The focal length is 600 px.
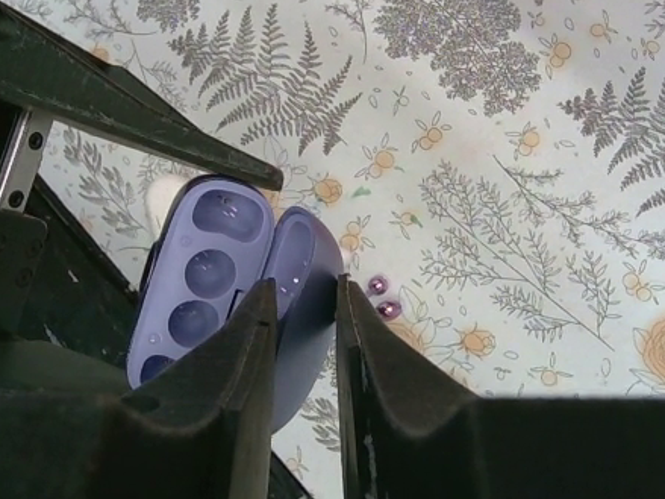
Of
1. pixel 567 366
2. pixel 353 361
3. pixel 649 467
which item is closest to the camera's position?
pixel 649 467

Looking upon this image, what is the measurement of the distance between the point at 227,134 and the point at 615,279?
0.277 metres

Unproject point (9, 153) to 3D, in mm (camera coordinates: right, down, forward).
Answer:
(-102, -30, 183)

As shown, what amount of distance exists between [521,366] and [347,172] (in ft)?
0.552

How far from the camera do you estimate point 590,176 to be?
1.222ft

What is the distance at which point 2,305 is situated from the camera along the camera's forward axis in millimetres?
189

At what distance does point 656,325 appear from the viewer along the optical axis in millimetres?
362

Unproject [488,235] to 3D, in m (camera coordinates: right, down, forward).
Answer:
(0.100, -0.009, 0.386)

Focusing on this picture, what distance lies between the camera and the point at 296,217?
0.508 feet

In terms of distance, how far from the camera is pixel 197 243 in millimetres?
153

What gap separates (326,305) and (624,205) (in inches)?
10.95

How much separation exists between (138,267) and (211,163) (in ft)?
1.025

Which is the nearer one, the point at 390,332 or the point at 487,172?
the point at 390,332

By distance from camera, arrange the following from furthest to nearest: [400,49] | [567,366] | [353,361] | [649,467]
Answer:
[400,49] > [567,366] > [353,361] > [649,467]

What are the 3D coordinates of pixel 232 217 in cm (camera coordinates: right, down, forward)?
(-2.6, -0.8, 15.7)

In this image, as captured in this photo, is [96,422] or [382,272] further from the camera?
[382,272]

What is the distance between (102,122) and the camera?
144mm

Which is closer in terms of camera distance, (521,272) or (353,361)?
(353,361)

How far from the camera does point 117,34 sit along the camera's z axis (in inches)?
17.96

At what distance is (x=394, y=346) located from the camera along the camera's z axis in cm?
10.1

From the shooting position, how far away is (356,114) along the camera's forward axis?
40.9cm

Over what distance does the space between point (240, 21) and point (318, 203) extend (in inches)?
5.92

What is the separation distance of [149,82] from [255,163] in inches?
12.95
